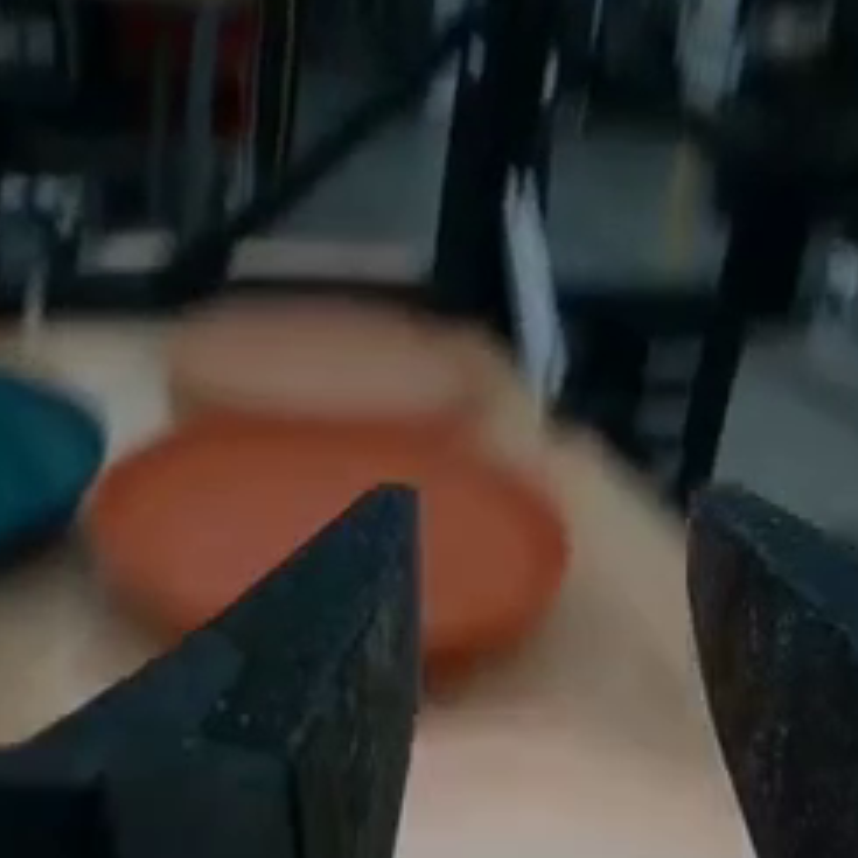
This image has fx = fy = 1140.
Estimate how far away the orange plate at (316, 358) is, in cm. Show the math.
Physical span ≈ 18.7 cm
Opposite edges: (169, 355), (477, 367)
Span in the image = √((477 - 169)² + (367 - 355)²) = 308 px
Depth = focal length × physical span / span in the image = 1140 × 18.7 / 308 = 69.2 cm
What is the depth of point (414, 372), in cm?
69.7
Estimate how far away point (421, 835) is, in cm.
34.3
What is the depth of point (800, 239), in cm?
82.0
